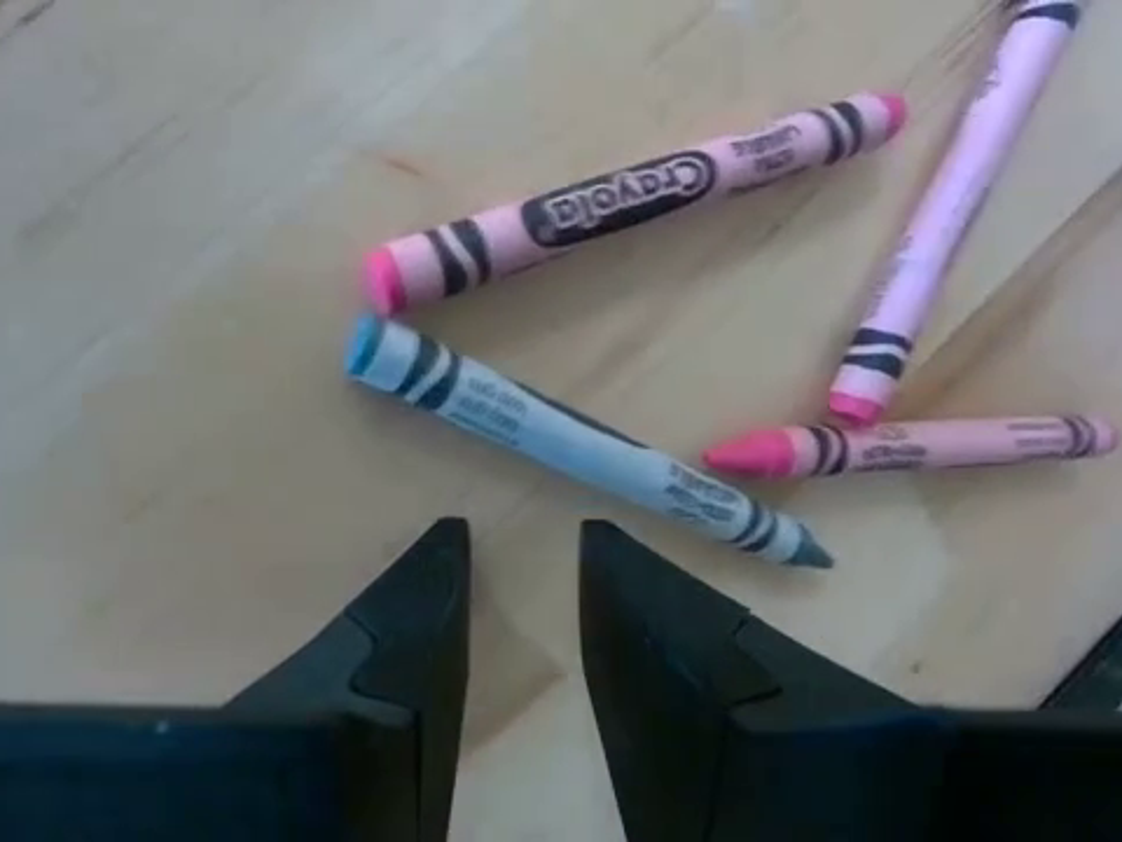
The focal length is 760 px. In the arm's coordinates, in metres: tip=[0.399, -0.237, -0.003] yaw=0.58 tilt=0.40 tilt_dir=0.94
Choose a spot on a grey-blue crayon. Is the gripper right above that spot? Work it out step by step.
Grey-blue crayon: at (585, 445)
Spot straight below the gripper: (518, 550)
Error right in the picture ≈ 0.007 m
Error up in the picture ≈ 0.017 m
Picture right, in the arm's axes = (cos(yaw), sin(yaw)) = (cos(0.58), sin(0.58)) = (0.836, 0.548)
Picture up, in the arm's axes = (-sin(yaw), cos(yaw)) = (-0.548, 0.836)
Move = error right × picture right + error up × picture up = 0.007 × (0.836, 0.548) + 0.017 × (-0.548, 0.836) = (-0.003, 0.018) m
New position = tip + move = (0.399, -0.237) + (-0.003, 0.018) = (0.396, -0.219) m
Length of the move = √((-0.003)² + 0.018²) = 0.018 m
Lined up (within 0.02 m)? 0.018 < 0.02, so yes
